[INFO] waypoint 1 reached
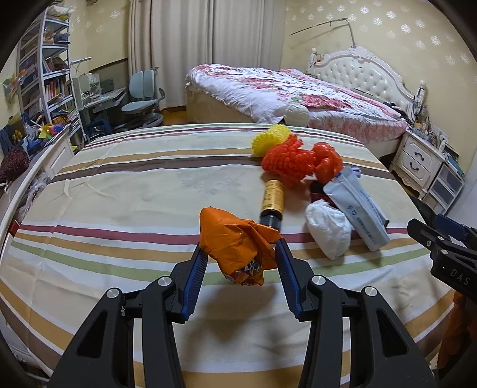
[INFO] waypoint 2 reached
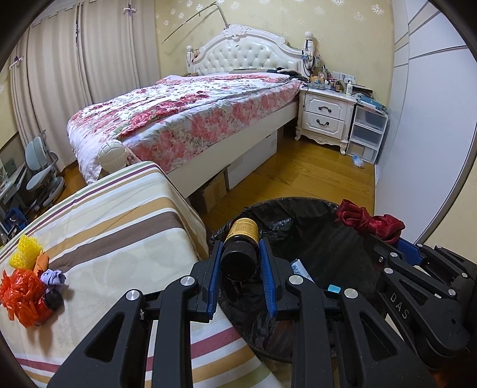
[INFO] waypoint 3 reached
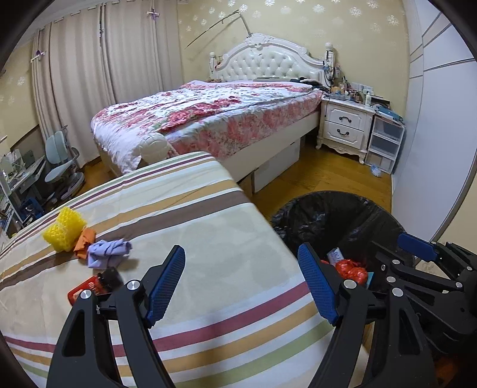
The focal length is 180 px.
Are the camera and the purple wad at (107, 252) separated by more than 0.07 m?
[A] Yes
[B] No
[A] Yes

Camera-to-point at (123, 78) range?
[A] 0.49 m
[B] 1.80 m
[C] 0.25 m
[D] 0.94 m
[B] 1.80 m

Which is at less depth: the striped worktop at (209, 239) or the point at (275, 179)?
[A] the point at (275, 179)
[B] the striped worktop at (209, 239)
[B] the striped worktop at (209, 239)

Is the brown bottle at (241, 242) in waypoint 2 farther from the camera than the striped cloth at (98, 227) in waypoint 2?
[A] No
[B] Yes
[A] No

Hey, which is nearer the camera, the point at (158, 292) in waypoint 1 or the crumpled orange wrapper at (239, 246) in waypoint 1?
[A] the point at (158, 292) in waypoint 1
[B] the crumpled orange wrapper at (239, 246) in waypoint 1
[A] the point at (158, 292) in waypoint 1

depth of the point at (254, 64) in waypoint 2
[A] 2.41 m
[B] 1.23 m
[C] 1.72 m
[C] 1.72 m

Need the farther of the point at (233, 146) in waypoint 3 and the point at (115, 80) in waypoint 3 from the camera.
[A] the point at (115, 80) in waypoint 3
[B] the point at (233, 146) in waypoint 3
[A] the point at (115, 80) in waypoint 3

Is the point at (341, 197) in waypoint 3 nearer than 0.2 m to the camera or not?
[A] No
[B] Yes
[A] No

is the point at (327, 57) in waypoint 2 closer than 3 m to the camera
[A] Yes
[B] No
[A] Yes

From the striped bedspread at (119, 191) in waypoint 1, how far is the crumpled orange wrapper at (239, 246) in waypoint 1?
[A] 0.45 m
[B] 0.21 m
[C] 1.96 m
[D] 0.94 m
[B] 0.21 m

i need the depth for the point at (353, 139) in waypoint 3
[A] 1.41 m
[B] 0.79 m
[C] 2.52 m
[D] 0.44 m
[A] 1.41 m

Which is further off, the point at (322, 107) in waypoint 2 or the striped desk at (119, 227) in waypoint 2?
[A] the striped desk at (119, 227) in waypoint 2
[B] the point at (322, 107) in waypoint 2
[B] the point at (322, 107) in waypoint 2

